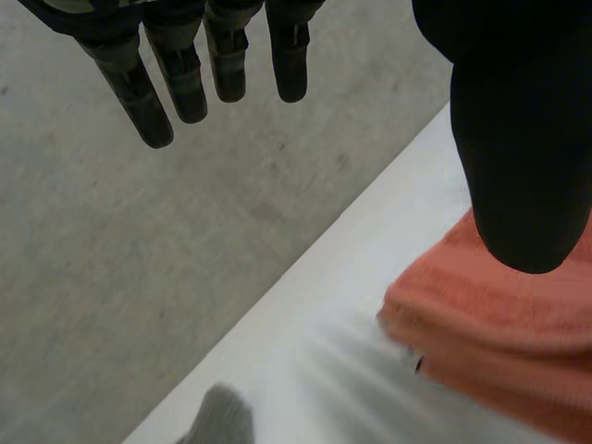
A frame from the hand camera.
- how far the surface at x=316, y=137 from the surface at x=254, y=155
- The distance is about 12.5 cm.
- With the surface at x=373, y=203 as zero, what's the depth of the surface at x=409, y=128?
- 14.1 cm more distance.
- closer to camera: the surface at x=246, y=220 or the surface at x=400, y=138?
- The surface at x=246, y=220 sits closer.
- What's the 3D distance the surface at x=400, y=138 to the surface at x=373, y=203?
- Just about 21.0 cm.
- Give me the range from the camera to the surface at x=316, y=137.
- Approximately 67.8 cm.
- Find which of the surface at x=409, y=117 and the surface at x=254, y=155 lies farther from the camera.
- The more distant is the surface at x=409, y=117.
- Based on this photo, what's the distance between the surface at x=246, y=220 and the surface at x=409, y=128?
- The distance is about 39.3 cm.
